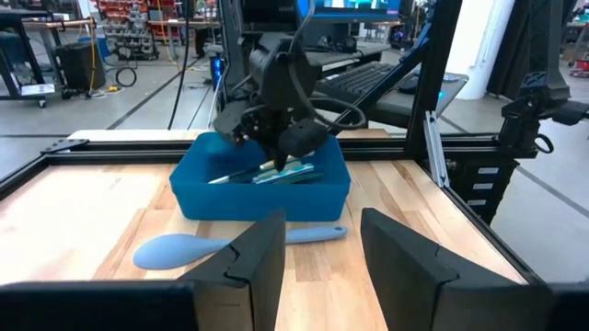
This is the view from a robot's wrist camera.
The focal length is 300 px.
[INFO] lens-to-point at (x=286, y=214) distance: 43 centimeters.
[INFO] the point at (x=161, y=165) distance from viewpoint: 57 centimeters.
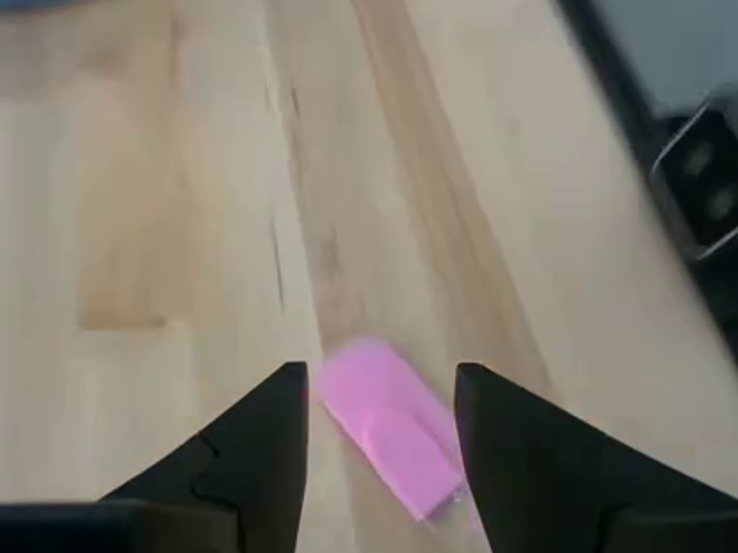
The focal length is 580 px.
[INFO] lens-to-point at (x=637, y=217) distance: 23 centimeters.
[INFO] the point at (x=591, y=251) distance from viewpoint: 23 centimeters.
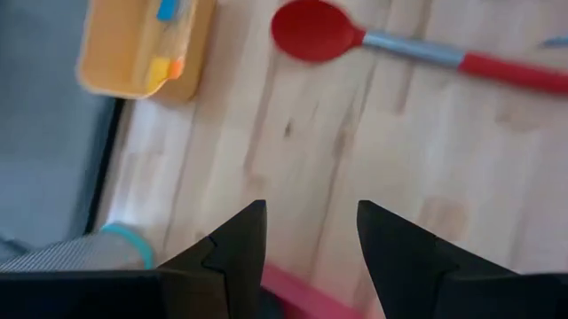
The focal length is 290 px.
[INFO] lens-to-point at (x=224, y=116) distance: 39 centimeters.
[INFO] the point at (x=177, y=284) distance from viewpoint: 4 centimeters.
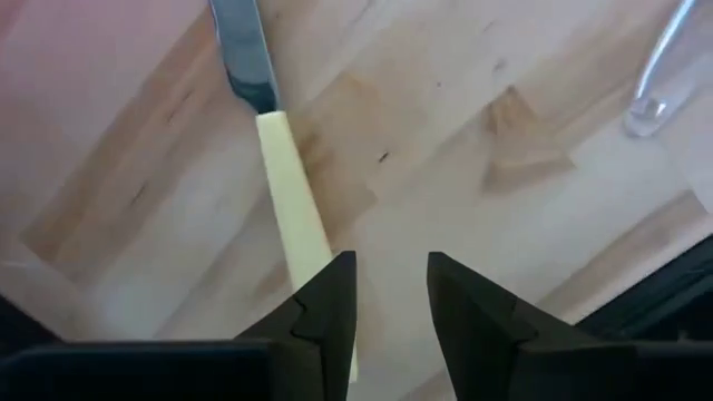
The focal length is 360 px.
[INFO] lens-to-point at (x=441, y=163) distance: 13 centimeters.
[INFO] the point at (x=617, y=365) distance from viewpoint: 4 centimeters.
